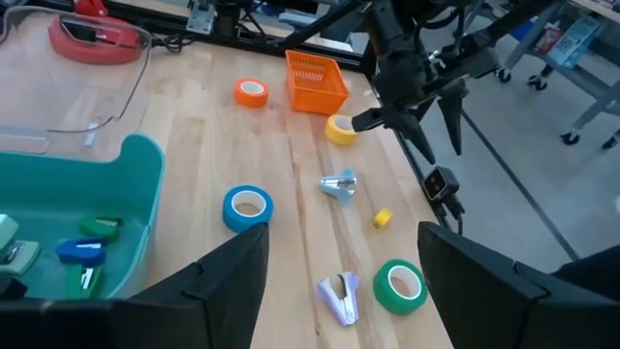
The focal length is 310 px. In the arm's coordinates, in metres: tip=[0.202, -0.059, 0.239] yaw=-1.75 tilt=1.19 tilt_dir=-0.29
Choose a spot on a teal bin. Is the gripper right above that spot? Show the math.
Teal bin: at (56, 189)
Going straight down, the gripper lands: below the picture
Gap right in the picture ≈ -0.225 m
Gap up in the picture ≈ 0.156 m
Picture right, in the arm's axes = (cos(yaw), sin(yaw)) = (cos(-1.75), sin(-1.75)) = (-0.178, -0.984)
Picture up, in the arm's axes = (-sin(yaw), cos(yaw)) = (0.984, -0.178)
Move = gap right · picture right + gap up · picture up = -0.225 · (-0.178, -0.984) + 0.156 · (0.984, -0.178) = (0.194, 0.194) m
New position = tip + move = (0.202, -0.059) + (0.194, 0.194) = (0.396, 0.135) m
Length of the move = √(0.194² + 0.194²) = 0.274 m
Lined up (within 0.02 m)? 0.274 ≥ 0.02, so no
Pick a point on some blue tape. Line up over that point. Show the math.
Blue tape: at (244, 194)
Going straight down, the gripper lands: below the picture
Gap right in the picture ≈ -0.040 m
Gap up in the picture ≈ 0.211 m
Picture right, in the arm's axes = (cos(yaw), sin(yaw)) = (cos(-1.75), sin(-1.75)) = (-0.178, -0.984)
Picture up, in the arm's axes = (-sin(yaw), cos(yaw)) = (0.984, -0.178)
Move = gap right · picture right + gap up · picture up = -0.040 · (-0.178, -0.984) + 0.211 · (0.984, -0.178) = (0.215, 0.002) m
New position = tip + move = (0.202, -0.059) + (0.215, 0.002) = (0.417, -0.057) m
Length of the move = √(0.215² + 0.002²) = 0.215 m
Lined up already (within 0.02 m)? 0.215 ≥ 0.02, so no
